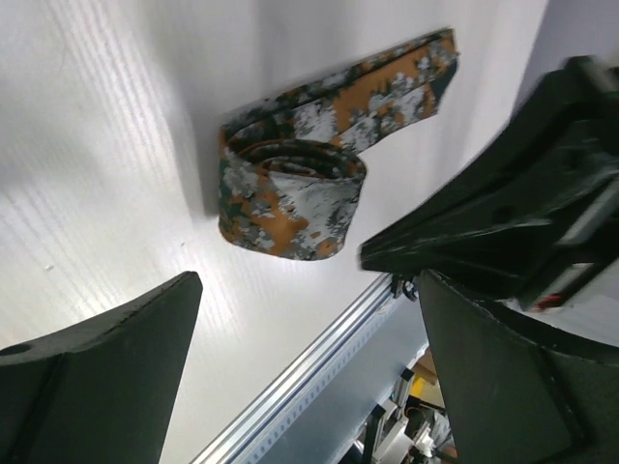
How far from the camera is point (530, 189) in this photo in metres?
0.145

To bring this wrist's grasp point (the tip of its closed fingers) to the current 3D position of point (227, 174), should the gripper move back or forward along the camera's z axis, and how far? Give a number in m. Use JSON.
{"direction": "forward", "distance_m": 0.049}

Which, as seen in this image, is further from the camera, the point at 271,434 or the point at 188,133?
the point at 271,434

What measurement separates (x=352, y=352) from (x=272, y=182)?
0.429 meters

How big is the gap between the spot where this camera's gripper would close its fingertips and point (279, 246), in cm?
6.9

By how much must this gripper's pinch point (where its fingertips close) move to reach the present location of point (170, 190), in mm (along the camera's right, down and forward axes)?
(-73, -39, 51)

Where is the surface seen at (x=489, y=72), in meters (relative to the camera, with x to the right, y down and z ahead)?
(0.225, -0.199, 0.470)

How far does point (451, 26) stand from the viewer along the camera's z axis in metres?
0.345

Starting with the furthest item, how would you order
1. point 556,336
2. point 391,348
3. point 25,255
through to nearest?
point 391,348
point 25,255
point 556,336

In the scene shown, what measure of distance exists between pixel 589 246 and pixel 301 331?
29.7 cm

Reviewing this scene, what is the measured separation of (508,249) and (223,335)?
0.214 meters

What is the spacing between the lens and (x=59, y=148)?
5.98 inches

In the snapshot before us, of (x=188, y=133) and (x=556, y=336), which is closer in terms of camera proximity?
(x=556, y=336)

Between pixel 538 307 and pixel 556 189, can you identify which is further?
pixel 538 307

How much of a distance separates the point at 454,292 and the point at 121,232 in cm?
15.9

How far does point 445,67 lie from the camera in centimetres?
34.7

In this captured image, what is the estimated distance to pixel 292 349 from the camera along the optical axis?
1.324ft

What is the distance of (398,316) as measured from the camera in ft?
2.174

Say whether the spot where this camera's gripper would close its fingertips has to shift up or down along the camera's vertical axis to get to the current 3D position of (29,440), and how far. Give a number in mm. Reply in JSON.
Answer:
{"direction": "down", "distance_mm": 18}

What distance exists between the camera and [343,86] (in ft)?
0.876

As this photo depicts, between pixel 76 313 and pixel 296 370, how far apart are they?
11.57 inches

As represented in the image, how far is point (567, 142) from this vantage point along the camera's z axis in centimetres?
13.3

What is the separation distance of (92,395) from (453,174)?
0.538 m

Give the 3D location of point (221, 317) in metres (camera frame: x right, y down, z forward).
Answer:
(-0.067, 0.065, 0.283)

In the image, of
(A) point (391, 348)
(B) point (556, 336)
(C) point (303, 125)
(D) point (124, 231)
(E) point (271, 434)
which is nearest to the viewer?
(B) point (556, 336)

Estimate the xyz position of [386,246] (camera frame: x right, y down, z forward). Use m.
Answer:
(0.039, 0.008, 0.195)

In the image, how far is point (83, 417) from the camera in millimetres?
74
